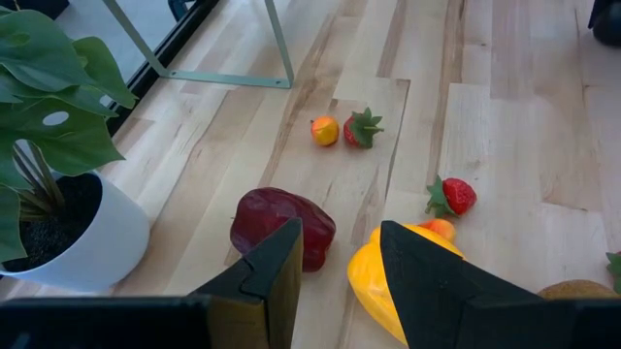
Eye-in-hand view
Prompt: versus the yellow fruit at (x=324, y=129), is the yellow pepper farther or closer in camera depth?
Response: closer

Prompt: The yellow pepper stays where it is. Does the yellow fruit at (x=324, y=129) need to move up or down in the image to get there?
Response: down

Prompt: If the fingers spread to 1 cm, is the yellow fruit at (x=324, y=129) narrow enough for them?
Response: No

